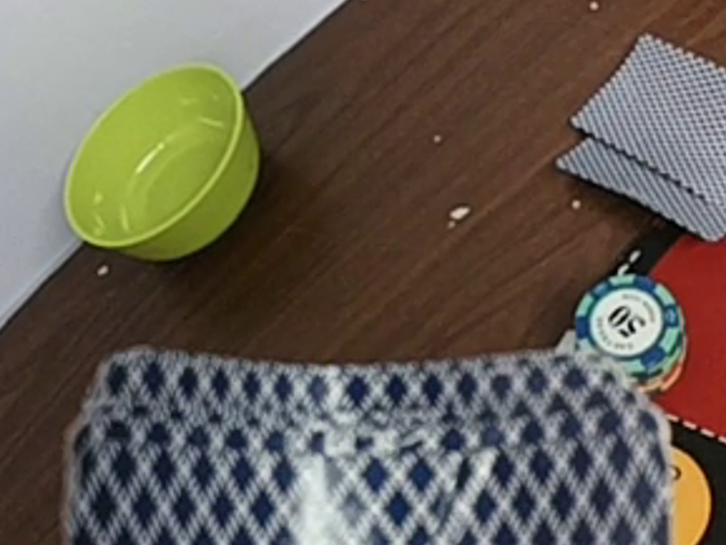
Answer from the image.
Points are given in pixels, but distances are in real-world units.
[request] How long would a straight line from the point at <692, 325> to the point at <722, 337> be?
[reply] 1.3 centimeters
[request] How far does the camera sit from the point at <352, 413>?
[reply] 6.5 centimeters
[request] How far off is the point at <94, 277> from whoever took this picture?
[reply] 47.5 centimeters
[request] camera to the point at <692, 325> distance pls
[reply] 31.7 centimeters
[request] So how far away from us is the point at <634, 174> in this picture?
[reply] 35.6 centimeters
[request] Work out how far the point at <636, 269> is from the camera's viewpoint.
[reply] 33.9 centimeters
